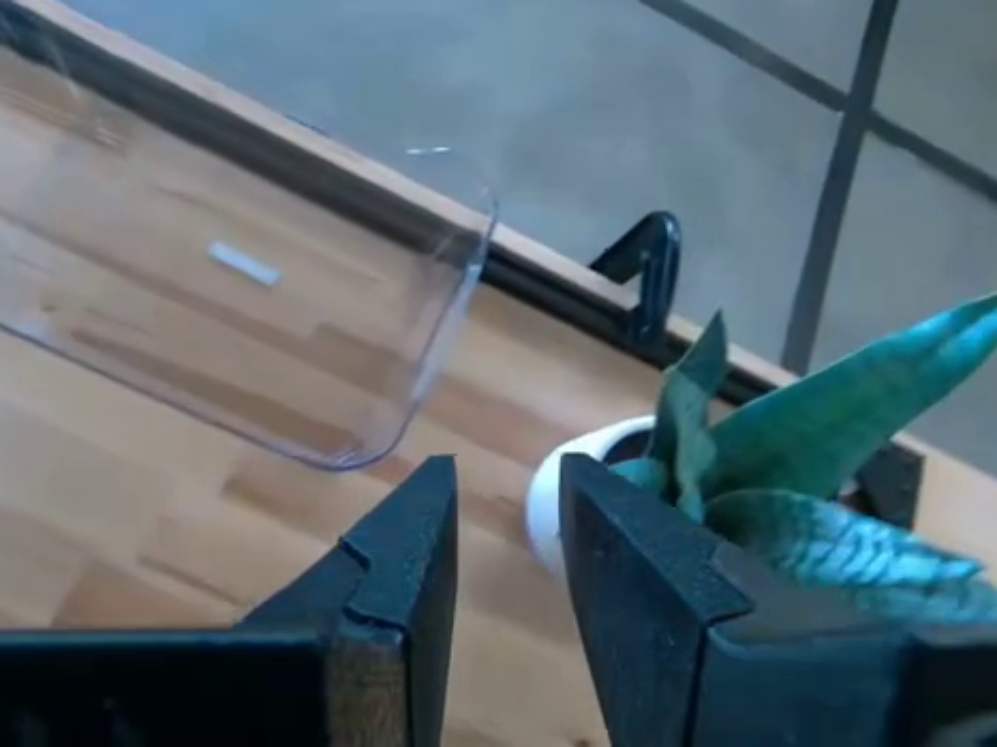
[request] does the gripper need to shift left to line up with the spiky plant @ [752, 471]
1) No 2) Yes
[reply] 1
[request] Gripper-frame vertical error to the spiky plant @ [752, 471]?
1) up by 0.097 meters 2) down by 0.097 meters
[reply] 2
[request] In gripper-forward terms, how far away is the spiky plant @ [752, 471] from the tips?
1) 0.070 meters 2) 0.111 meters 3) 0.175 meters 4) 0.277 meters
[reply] 3
